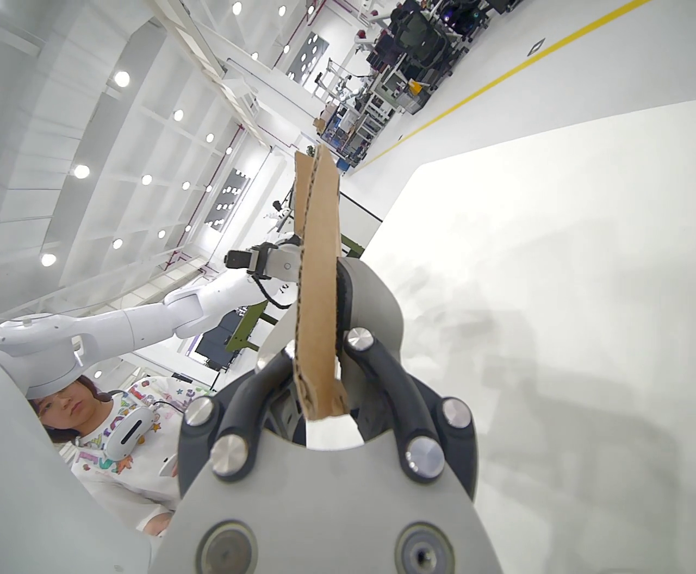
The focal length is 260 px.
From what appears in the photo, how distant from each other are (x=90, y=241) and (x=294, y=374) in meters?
5.88

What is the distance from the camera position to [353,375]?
85 mm

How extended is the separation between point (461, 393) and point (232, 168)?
20.540ft

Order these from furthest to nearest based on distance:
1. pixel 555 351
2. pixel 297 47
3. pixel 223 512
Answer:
pixel 297 47, pixel 555 351, pixel 223 512

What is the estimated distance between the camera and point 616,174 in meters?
0.20

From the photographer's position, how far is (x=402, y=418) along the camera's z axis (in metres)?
0.06

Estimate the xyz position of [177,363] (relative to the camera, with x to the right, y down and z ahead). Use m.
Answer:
(-2.628, 1.449, 3.861)

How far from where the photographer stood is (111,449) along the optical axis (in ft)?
2.04

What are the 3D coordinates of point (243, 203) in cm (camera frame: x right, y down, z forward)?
(-215.8, -142.3, 535.3)

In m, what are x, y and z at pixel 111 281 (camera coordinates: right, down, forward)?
(-4.432, 0.205, 4.599)

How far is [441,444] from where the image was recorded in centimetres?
6.2

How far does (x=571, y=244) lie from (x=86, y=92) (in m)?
5.24

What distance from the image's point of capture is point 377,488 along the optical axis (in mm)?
53

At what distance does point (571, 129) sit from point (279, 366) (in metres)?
0.38

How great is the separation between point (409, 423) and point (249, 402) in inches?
1.67

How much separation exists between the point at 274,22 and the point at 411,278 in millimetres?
5857

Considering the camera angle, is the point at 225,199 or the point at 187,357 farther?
the point at 225,199

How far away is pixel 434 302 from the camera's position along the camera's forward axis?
0.34 meters

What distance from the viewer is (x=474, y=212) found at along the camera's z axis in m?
0.36

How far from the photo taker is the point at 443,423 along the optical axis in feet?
0.21

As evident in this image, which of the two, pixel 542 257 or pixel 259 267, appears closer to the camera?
pixel 542 257

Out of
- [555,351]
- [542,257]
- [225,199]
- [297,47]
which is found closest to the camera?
[555,351]

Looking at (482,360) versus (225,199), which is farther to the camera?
(225,199)
